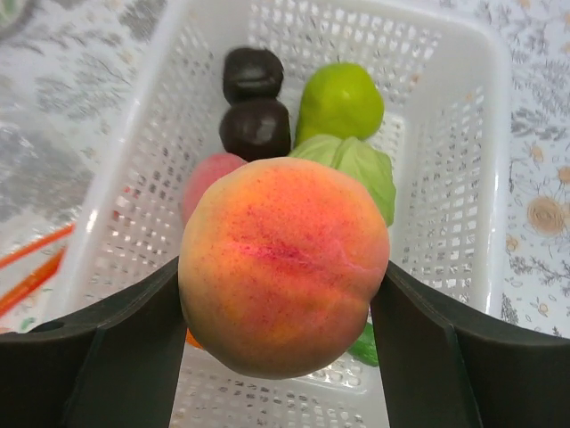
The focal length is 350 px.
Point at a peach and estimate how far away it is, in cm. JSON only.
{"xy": [286, 249], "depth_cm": 10.1}
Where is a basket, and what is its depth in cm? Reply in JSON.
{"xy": [438, 66], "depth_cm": 30.4}
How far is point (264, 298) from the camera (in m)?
0.10
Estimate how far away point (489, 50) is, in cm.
27.2
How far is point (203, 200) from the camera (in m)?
0.12
